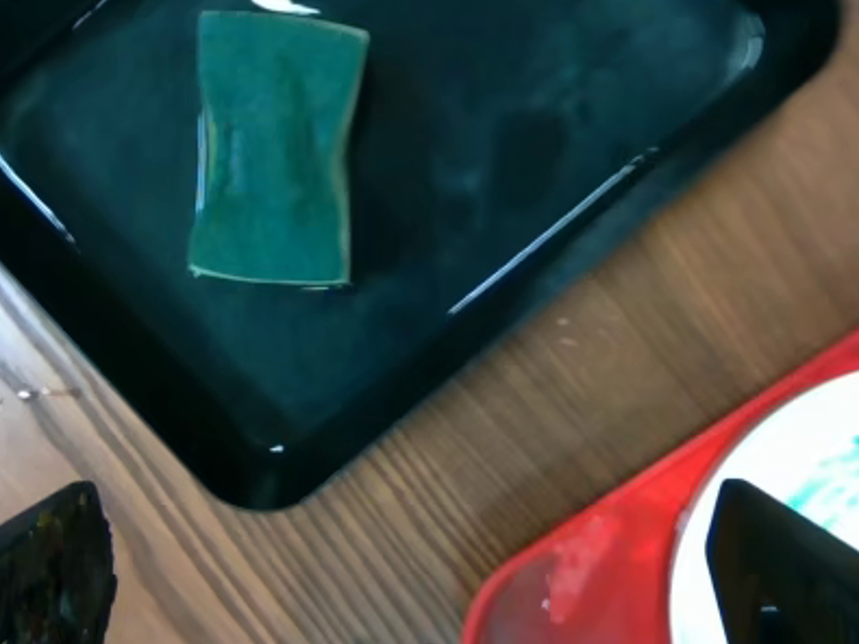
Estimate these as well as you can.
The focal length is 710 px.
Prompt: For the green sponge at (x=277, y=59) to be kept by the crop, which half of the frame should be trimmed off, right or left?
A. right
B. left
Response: A.

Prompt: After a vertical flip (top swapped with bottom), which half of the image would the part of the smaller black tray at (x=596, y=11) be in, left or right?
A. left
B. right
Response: B.

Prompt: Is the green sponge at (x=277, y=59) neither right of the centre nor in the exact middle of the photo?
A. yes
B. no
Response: A.

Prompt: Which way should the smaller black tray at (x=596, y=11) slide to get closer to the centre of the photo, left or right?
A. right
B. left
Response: B.

